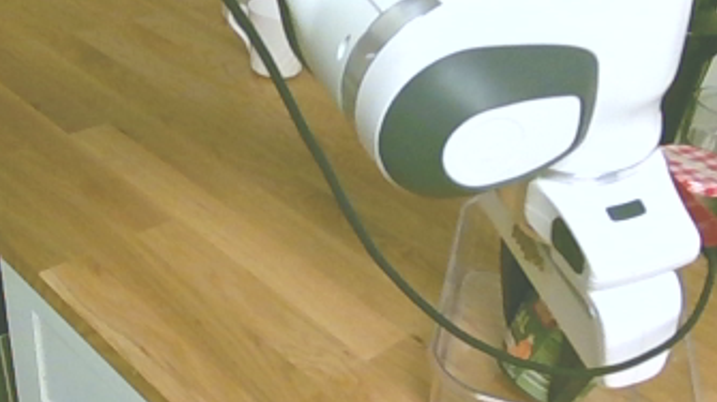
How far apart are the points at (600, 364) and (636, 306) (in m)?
0.05
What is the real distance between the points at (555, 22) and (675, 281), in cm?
16.6
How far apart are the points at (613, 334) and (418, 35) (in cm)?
19.8
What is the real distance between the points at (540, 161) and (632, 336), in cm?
12.5
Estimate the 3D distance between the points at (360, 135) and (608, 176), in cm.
13.9
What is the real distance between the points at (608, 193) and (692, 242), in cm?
4.9
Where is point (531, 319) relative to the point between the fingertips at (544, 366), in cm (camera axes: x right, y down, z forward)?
-0.6, -3.5, 1.1
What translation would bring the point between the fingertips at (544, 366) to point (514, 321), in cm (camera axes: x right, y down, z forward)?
-2.0, -3.3, 0.9
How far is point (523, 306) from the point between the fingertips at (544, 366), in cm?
4.8
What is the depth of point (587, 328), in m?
0.49
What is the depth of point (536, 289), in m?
0.62
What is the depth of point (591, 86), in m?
0.39
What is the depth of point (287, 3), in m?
0.47
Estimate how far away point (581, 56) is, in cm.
38.4
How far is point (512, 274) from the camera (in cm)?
61.8
